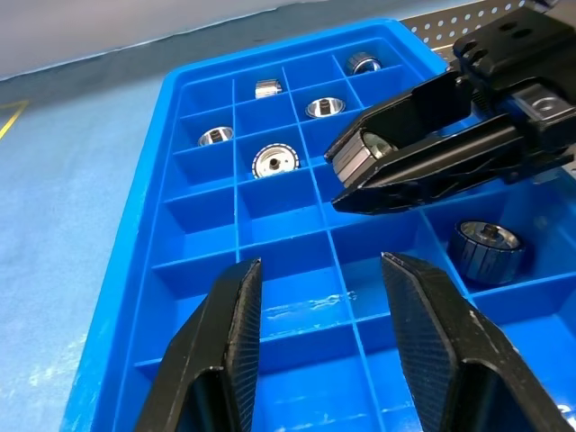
Operator: camera to the spot at (31, 361) distance pls
[centimetres]
Robot: 25.4cm
Operator: From the camera's viewpoint, is the spot at (253, 265) closer in than the spot at (211, 324)? Answer yes or no.
Robot: no
Operator: Give the range difference of the spot at (51, 177) relative to the spot at (282, 406). [centimetres]
Robot: 25.0cm
Operator: please estimate depth for the spot at (259, 207)
[centimetres]
Robot: 24.4cm
Operator: Compute the norm of the vector from the spot at (211, 324) to the spot at (253, 265). [centimetres]
Robot: 2.7cm
Operator: how far apart the spot at (31, 361) and the spot at (51, 177)
[centimetres]
Robot: 24.8cm
Operator: How far away does the spot at (183, 130) sit from the point where this was shot in centimetres?
Robot: 29.8cm
